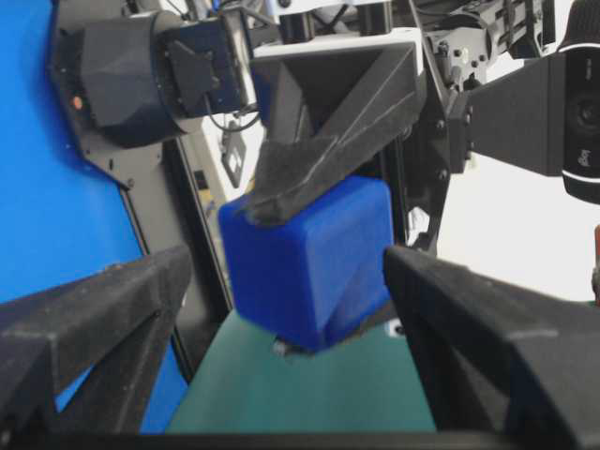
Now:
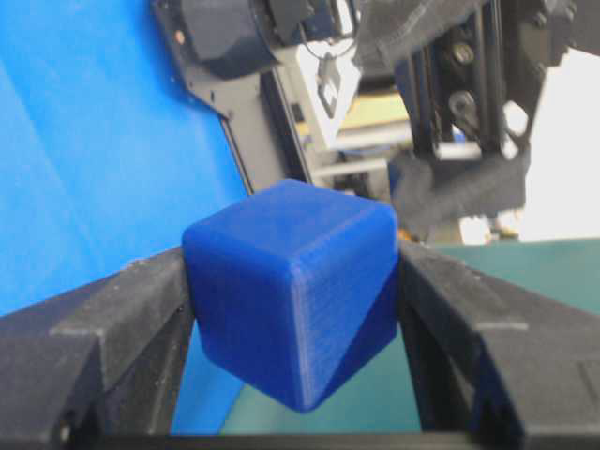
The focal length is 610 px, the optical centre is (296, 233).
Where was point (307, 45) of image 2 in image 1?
[212, 117]
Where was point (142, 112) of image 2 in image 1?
[31, 180]
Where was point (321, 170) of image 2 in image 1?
hidden
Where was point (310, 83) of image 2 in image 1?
[215, 152]
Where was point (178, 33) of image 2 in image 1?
[76, 98]
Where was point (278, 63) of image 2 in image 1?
[182, 132]
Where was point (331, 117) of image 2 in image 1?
[235, 185]
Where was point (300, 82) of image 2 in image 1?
[204, 150]
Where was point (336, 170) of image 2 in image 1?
hidden
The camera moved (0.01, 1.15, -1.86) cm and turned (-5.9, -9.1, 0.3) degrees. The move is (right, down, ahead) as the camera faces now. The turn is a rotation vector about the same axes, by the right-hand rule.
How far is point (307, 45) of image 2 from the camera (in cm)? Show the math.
In image 1: (212, 117)
Lens distortion: small
With the camera's turn undone = (212, 117) rotated by (5.9, 9.1, -0.3) degrees = (308, 52)
Parallax in y = 52 - 45 = 7 px, too small to triangulate
Estimated depth ~ 59.3 cm
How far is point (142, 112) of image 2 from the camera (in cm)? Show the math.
In image 1: (31, 180)
Lens distortion: small
With the camera's turn undone = (31, 180) rotated by (5.9, 9.1, -0.3) degrees = (136, 121)
Parallax in y = 121 - 112 = 9 px, too small to triangulate
Estimated depth ~ 54.1 cm
